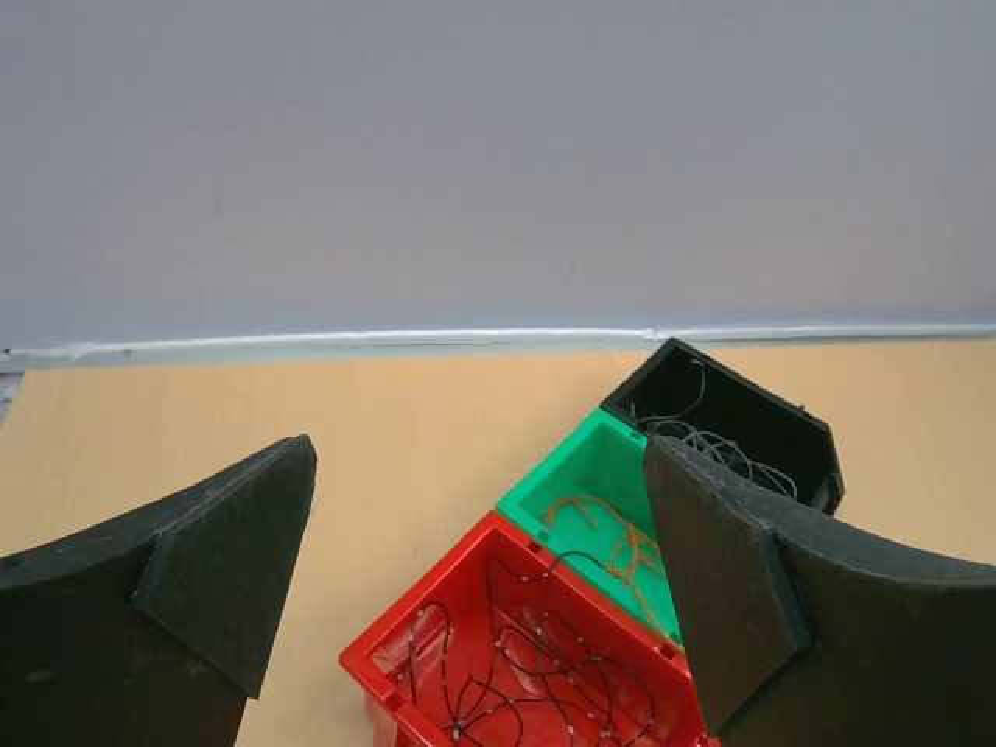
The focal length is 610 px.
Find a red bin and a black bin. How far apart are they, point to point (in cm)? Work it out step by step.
Red bin: at (388, 669), depth ≈ 30.4 cm
Black bin: at (730, 406), depth ≈ 49.1 cm
Difference across the image ≈ 27.2 cm
Depth difference = 49.1 - 30.4 = 18.7 cm
Straight-line distance = sqrt(difference across the image^2 + depth difference^2) = sqrt(27.2^2 + 18.7^2) = 33.0 cm
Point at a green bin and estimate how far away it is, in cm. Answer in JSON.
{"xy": [567, 481], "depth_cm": 43.1}
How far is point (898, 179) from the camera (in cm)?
58.3
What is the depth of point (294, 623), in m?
0.370
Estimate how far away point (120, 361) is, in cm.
50.7
